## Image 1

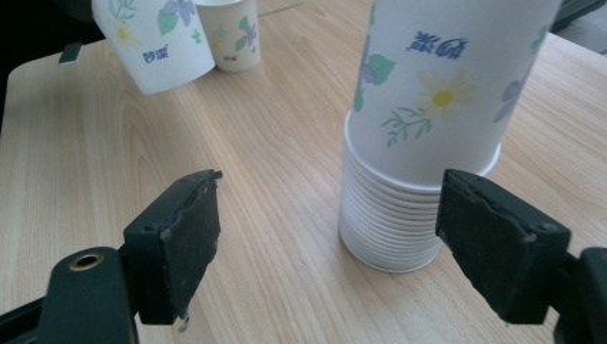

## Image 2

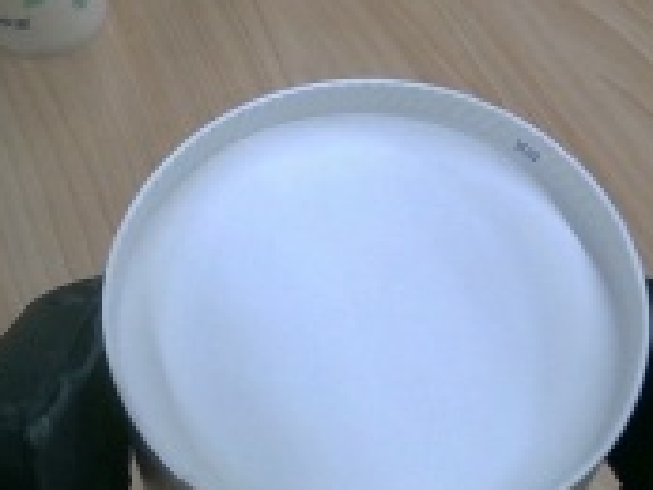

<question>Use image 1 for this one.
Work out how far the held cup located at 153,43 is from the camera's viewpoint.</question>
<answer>About 18.5cm</answer>
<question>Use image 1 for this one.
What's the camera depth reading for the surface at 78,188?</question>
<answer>About 26.8cm</answer>
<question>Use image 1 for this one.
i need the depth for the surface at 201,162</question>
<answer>About 27.6cm</answer>
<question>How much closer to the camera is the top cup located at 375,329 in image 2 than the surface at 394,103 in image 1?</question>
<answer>2.8cm</answer>
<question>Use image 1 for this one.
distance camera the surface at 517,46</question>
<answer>About 9.3cm</answer>
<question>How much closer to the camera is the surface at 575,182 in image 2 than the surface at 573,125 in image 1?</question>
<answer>18.3cm</answer>
